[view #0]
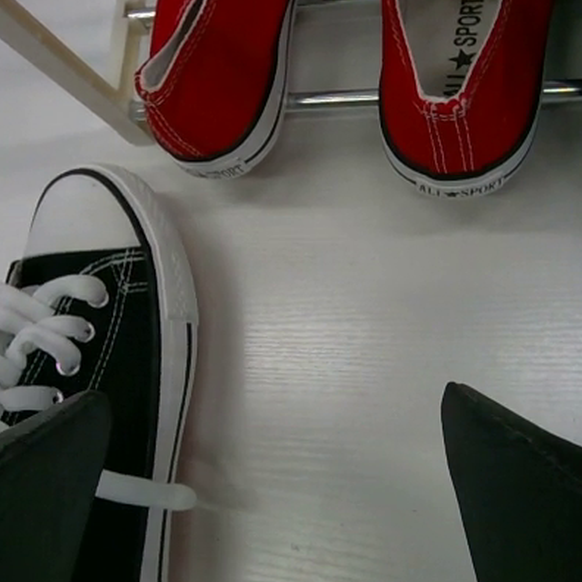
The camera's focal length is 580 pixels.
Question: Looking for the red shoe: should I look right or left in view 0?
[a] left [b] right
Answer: [b]

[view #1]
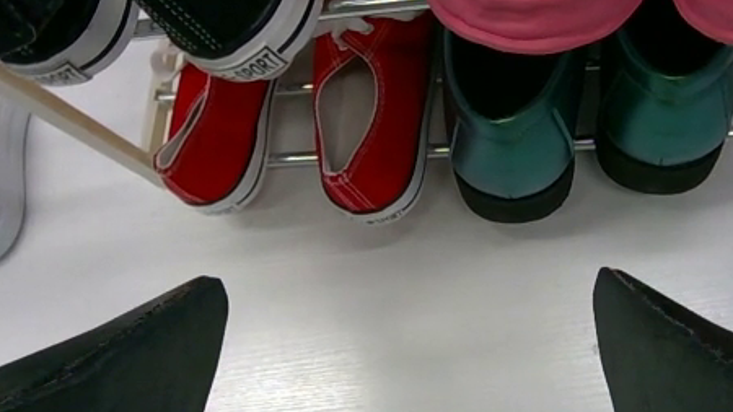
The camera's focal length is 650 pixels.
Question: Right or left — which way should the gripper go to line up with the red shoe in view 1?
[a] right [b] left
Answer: [b]

